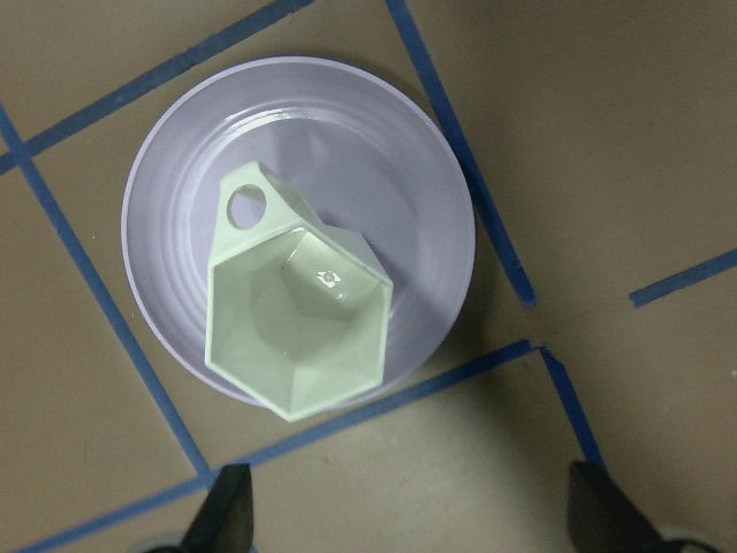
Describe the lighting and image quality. Dim and slightly soft, with darker corners.
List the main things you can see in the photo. A pale hexagonal cup sits on a round lilac plate, on a tan surface with blue lines, with dark gripper tips at the bottom edge.
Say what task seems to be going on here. The gripper seems to be placing a cup on a plate or picking it up from there.
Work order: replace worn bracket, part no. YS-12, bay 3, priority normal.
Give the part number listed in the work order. YS-12
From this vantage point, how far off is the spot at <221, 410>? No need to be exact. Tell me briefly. Estimated at 349 millimeters.
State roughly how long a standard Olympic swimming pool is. A standard Olympic swimming pool is 50 metres long.
